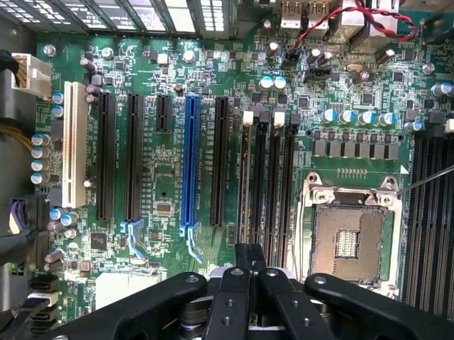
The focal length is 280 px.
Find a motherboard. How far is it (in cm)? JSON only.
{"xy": [193, 148], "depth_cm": 19.5}
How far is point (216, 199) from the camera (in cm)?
19.9
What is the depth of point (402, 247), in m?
0.20
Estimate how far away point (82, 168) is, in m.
0.20
